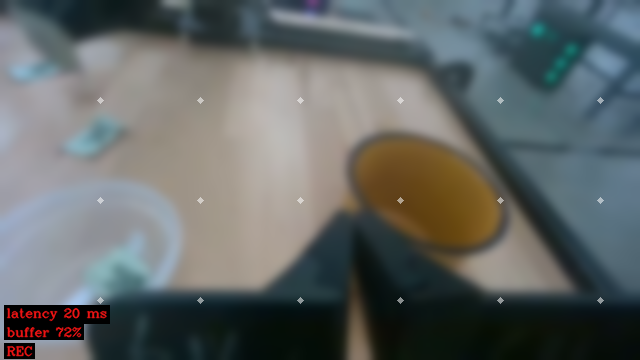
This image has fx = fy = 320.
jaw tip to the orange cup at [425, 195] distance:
0.187 meters
